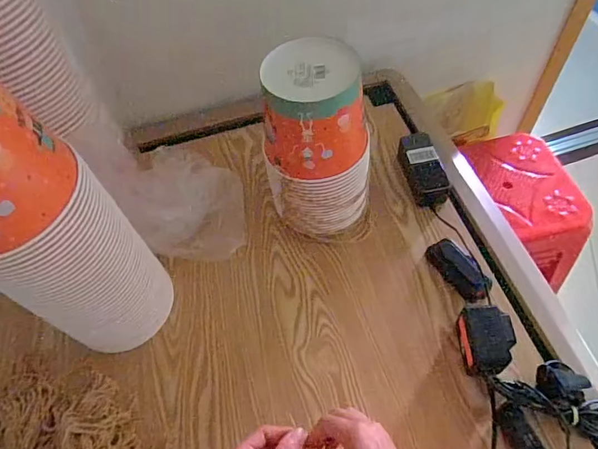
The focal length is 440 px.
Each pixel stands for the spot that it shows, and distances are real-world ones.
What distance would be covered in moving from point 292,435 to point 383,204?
43.9cm

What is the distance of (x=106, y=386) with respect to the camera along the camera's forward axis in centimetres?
61.1

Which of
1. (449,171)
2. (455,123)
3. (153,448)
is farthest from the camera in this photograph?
(455,123)

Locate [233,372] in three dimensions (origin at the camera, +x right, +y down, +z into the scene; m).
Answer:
(-0.095, 0.213, 0.628)

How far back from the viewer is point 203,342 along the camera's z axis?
0.66 meters

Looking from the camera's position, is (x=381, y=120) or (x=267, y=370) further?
(x=381, y=120)

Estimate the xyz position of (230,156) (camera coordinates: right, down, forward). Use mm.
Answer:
(-132, -131, 846)

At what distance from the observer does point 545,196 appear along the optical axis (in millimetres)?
939

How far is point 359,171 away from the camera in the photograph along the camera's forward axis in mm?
664

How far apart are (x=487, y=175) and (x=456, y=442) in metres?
0.63

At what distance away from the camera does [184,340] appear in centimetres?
65.8

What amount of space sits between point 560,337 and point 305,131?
1.498 feet

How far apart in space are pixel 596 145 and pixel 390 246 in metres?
1.68

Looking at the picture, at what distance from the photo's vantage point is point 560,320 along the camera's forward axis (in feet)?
2.05

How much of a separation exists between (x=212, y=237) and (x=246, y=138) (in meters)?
0.26

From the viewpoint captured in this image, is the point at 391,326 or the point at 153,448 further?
the point at 391,326

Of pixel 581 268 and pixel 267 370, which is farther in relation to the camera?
pixel 581 268

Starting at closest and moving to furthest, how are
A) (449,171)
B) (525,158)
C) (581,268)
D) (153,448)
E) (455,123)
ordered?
(153,448) → (449,171) → (525,158) → (455,123) → (581,268)

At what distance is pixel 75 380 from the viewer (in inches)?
24.39

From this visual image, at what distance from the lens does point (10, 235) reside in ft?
1.31

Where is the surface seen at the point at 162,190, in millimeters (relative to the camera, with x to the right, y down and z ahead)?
(-217, -54, 695)

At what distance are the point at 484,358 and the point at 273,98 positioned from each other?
429mm

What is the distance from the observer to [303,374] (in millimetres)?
611
